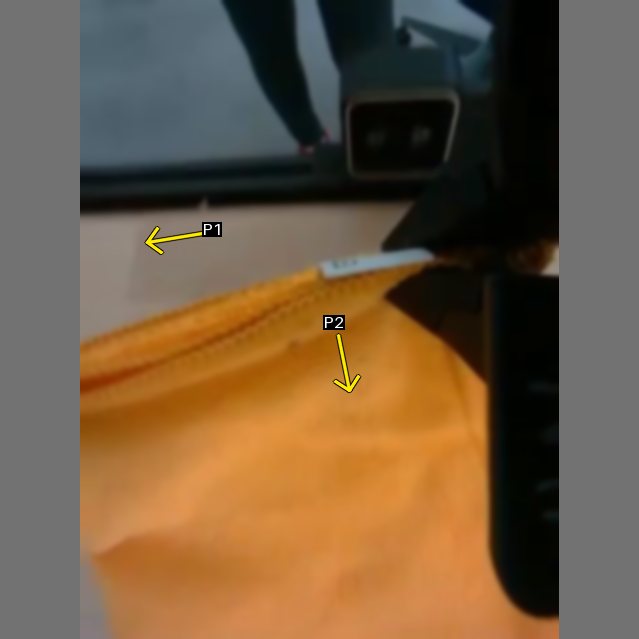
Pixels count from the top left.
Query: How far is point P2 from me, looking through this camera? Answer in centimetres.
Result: 16.3
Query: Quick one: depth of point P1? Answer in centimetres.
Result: 20.9
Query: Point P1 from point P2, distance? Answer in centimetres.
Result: 12.4
